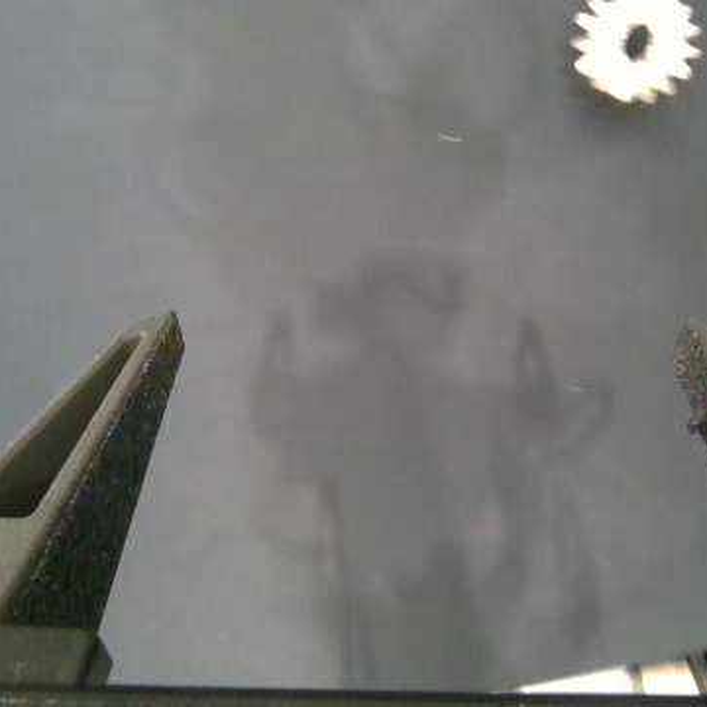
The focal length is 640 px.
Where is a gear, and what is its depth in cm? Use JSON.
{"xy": [635, 48], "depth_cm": 24.7}
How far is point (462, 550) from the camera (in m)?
0.296
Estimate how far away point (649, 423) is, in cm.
28.5
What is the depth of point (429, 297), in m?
0.279
